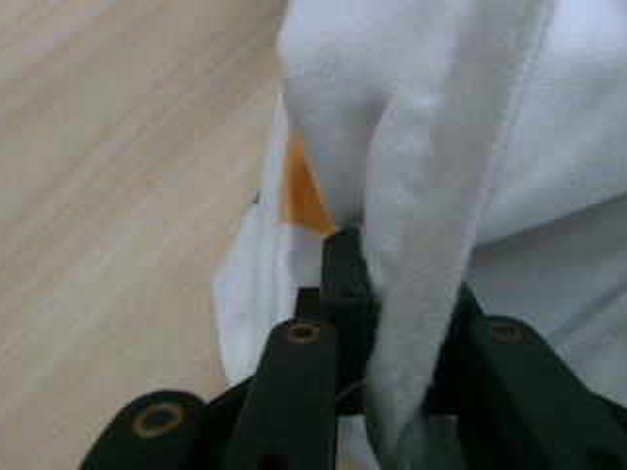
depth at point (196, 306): 11.8cm
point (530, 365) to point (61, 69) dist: 14.1cm
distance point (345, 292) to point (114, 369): 7.3cm
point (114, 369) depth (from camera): 11.6cm
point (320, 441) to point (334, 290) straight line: 3.2cm
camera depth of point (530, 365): 6.2cm
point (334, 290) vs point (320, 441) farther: point (334, 290)
